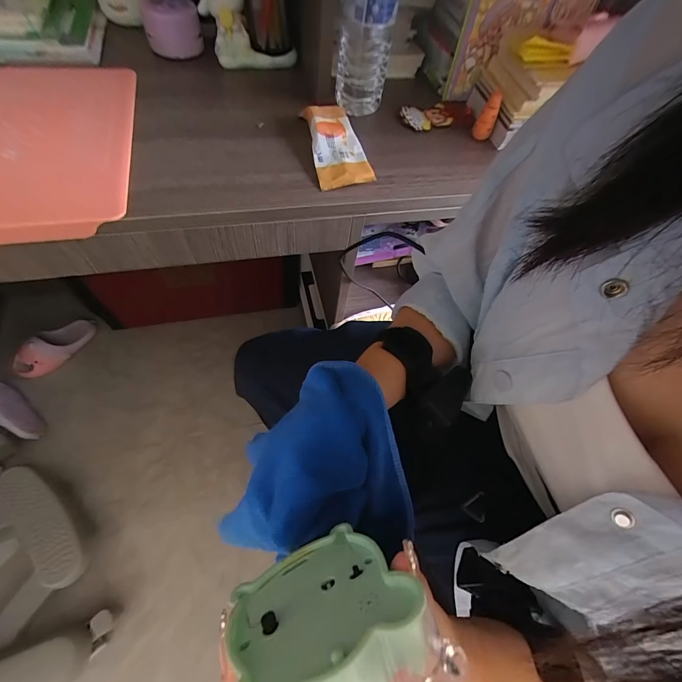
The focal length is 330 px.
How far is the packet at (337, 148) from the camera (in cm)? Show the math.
Edge pixels: (327, 105), (349, 186)
Actual size ≈ 11.3 cm
Size in the image = √((349 - 327)² + (186 - 105)²) = 84 px
Distance from the camera = focal length × actual size / size in the image = 330 × 11.3 / 84 = 44.4 cm
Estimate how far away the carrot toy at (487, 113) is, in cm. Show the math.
Edge pixels: (499, 91), (476, 140)
Actual size ≈ 8.3 cm
Size in the image = √((499 - 476)² + (140 - 91)²) = 54 px
Distance from the camera = focal length × actual size / size in the image = 330 × 8.3 / 54 = 50.7 cm
